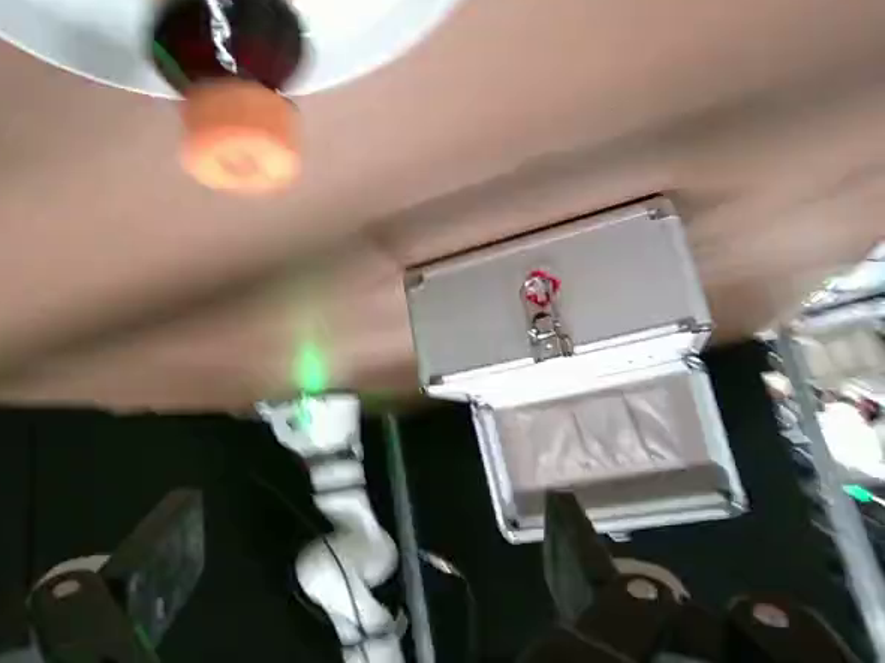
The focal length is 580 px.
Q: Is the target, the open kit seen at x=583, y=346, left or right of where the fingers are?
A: Right.
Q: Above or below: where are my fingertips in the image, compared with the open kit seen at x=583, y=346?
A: In the image, the fingertips are below the open kit seen at x=583, y=346.
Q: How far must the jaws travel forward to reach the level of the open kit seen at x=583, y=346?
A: 12.9 inches more.
